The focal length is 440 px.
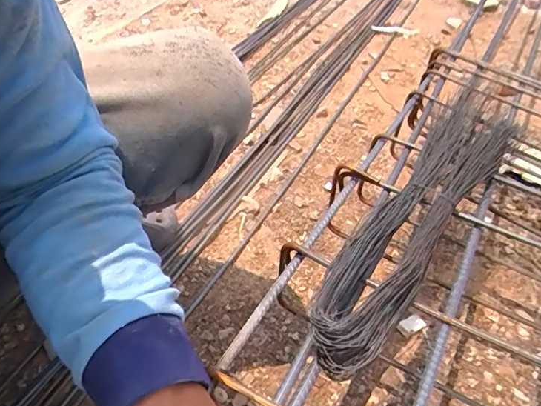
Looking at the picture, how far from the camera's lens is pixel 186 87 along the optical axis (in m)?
0.345

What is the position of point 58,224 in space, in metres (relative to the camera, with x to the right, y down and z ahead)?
(-0.129, 0.013, 0.267)

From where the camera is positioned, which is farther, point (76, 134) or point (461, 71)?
point (461, 71)

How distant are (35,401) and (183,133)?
39.0 cm

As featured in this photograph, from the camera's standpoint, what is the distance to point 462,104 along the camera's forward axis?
2.050 ft

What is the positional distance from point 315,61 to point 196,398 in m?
1.055

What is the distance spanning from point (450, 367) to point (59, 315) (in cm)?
49.3

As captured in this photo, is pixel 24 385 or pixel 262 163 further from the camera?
pixel 262 163

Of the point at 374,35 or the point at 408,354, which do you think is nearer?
the point at 408,354

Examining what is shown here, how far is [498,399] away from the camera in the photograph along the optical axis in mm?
540

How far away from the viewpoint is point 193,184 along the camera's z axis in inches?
15.69

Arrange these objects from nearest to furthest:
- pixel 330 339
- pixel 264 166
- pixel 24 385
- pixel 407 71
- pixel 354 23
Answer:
1. pixel 330 339
2. pixel 24 385
3. pixel 264 166
4. pixel 407 71
5. pixel 354 23

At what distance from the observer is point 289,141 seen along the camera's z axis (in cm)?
89.7

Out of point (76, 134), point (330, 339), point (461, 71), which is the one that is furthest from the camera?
point (461, 71)

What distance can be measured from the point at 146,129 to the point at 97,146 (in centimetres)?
6.3

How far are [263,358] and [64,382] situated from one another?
24.3 cm

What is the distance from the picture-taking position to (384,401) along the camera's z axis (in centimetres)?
52.5

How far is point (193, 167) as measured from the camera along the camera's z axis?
37.7 cm

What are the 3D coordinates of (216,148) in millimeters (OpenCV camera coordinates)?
(-46, -46, 370)

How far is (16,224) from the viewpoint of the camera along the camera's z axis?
0.903ft

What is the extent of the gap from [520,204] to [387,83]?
0.448m

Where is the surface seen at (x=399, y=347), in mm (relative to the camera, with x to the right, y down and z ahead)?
(173, 193, 592)

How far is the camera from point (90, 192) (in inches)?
11.01
